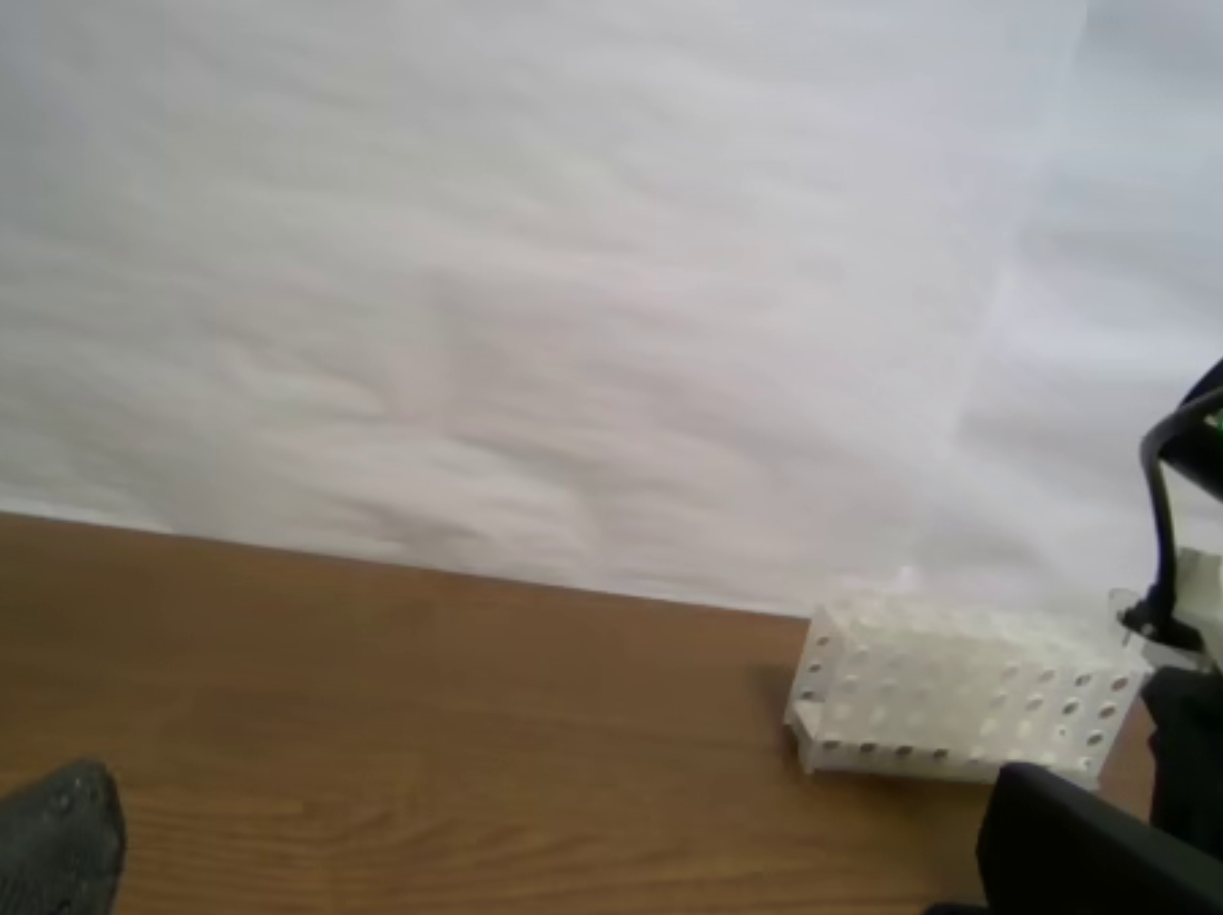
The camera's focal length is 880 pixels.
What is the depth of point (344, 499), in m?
0.65
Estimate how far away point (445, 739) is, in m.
0.49
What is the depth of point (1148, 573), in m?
0.67
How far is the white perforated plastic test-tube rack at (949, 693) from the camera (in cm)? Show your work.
Physical span ≈ 9.9 cm
Edges: (962, 780), (971, 611)
Span in the image = √((971 - 962)² + (780 - 611)²) = 169 px
Distance = focal length × physical span / span in the image = 880 × 9.9 / 169 = 51.6 cm
